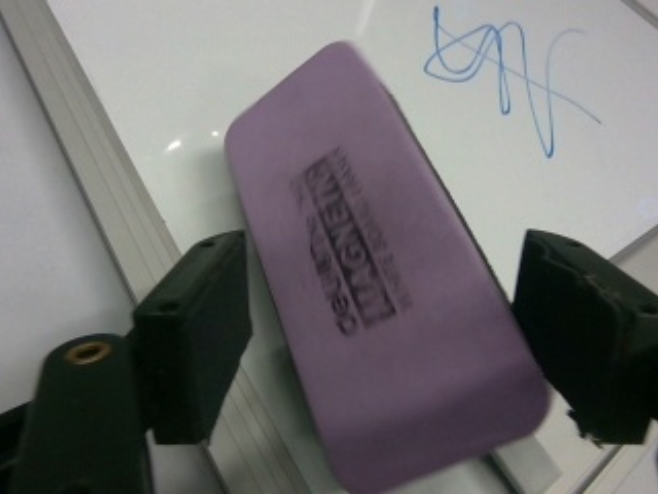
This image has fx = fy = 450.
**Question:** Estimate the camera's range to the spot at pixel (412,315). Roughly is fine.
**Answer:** 9 cm

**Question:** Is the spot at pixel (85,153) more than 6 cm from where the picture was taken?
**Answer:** yes

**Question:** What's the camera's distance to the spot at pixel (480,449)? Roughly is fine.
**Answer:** 8 cm

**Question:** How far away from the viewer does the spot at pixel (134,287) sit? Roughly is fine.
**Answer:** 13 cm

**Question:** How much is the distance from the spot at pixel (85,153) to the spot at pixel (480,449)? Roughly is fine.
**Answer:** 14 cm

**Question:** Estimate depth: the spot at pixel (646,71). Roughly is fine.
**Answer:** 31 cm

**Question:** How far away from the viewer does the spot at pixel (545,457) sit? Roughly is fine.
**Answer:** 13 cm

